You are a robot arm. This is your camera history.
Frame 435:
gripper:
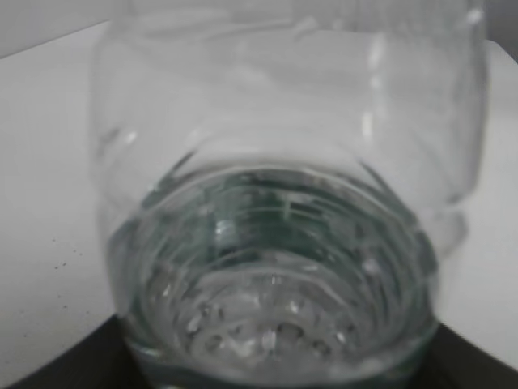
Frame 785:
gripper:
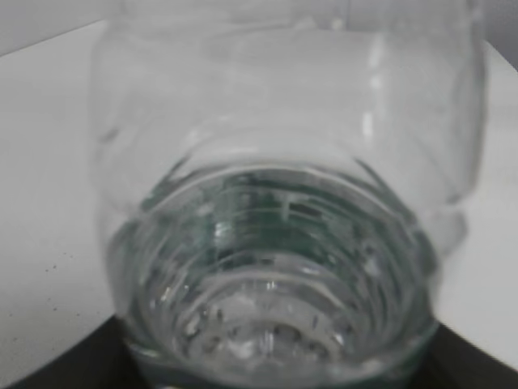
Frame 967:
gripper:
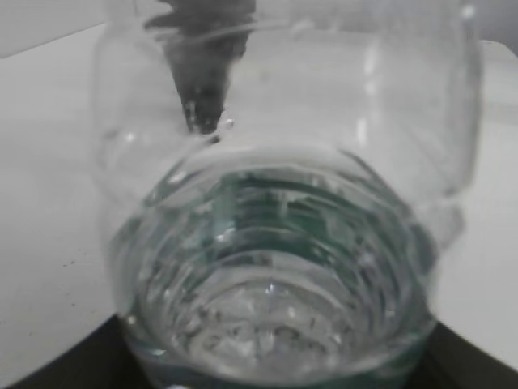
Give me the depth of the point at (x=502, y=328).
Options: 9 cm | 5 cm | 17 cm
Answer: 17 cm
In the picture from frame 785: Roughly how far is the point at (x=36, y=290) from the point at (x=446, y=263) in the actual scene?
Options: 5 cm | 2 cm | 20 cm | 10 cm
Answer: 20 cm
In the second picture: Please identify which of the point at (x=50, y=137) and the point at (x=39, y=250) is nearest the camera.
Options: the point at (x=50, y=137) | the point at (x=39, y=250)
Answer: the point at (x=39, y=250)
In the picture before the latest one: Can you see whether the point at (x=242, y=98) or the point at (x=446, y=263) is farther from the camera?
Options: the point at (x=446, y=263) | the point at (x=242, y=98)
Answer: the point at (x=242, y=98)
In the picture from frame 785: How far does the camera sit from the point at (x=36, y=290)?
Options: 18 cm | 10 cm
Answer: 18 cm
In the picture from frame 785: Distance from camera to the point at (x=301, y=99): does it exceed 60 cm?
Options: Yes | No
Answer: No
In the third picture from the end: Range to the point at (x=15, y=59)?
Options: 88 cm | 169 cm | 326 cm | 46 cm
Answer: 46 cm
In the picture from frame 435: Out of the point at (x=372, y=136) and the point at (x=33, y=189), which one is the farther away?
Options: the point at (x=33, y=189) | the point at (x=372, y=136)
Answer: the point at (x=372, y=136)
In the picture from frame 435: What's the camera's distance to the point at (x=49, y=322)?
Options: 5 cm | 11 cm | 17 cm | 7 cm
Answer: 17 cm
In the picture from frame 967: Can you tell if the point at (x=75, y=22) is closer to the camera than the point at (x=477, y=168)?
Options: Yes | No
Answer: No
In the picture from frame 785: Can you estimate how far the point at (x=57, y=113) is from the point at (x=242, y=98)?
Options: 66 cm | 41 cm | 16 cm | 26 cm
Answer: 16 cm
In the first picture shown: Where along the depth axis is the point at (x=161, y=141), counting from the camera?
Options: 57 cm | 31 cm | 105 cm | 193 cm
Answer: 31 cm
